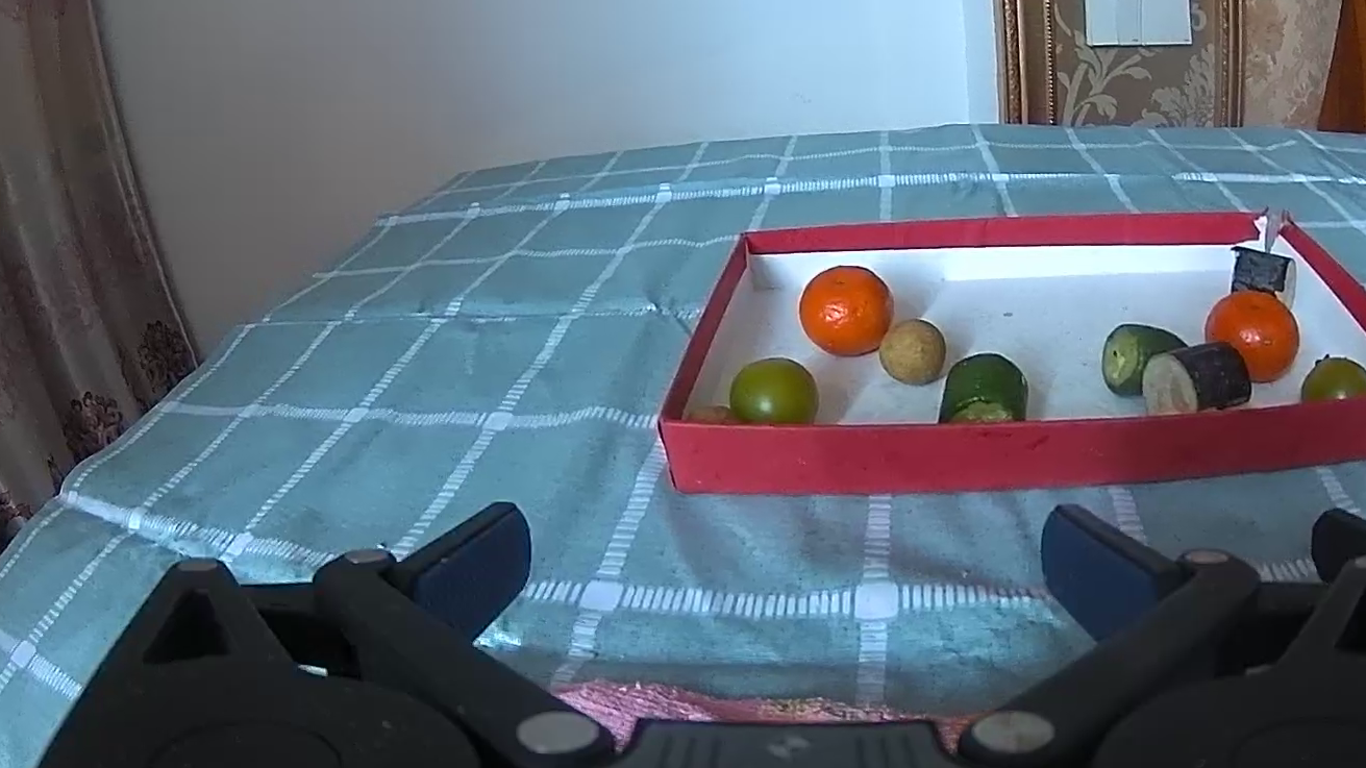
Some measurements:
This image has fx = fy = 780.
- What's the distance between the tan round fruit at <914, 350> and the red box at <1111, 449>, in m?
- approx 0.098 m
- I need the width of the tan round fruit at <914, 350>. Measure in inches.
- 1.1 in wide.
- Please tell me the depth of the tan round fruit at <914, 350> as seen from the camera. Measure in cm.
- About 32.4 cm from the camera.
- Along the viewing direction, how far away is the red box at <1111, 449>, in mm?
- Looks like 253 mm.
